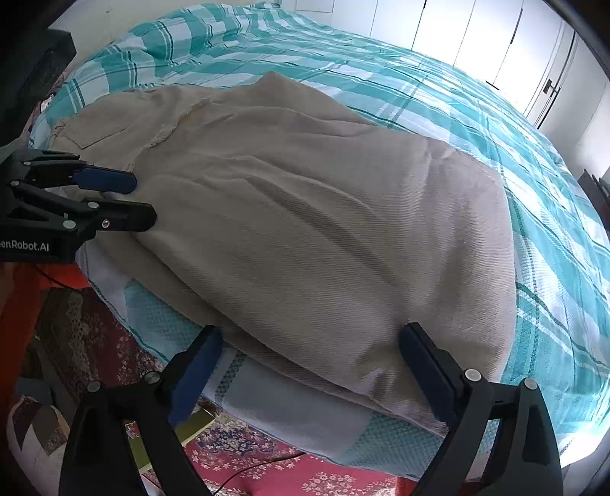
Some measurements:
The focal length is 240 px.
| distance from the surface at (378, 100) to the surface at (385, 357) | 34.5 cm |
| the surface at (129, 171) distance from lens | 13.6 cm |
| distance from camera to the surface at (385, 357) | 9.5 cm |
